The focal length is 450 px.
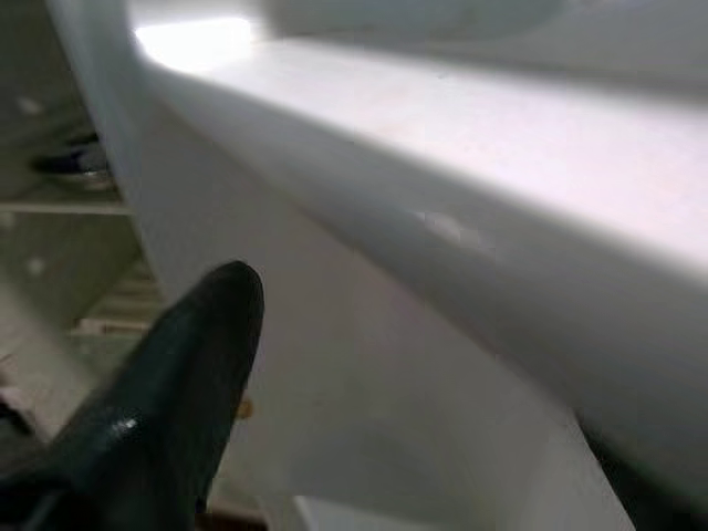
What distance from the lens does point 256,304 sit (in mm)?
98

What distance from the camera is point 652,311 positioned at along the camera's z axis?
0.292 ft

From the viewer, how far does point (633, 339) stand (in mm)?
102

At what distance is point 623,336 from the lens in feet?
0.346

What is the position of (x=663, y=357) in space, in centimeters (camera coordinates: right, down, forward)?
(6.6, 2.1, 9.6)

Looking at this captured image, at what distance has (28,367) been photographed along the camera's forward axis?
0.510 meters

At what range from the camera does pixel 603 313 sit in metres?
0.107

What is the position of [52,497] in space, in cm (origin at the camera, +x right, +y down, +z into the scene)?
(-3.6, 2.9, 5.4)

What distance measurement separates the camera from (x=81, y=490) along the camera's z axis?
0.217 ft

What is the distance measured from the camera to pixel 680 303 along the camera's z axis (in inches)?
3.16

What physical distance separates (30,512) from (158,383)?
2.0 cm

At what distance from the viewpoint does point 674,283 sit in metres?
0.079

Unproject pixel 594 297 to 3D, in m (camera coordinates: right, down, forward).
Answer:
(0.056, 0.009, 0.104)
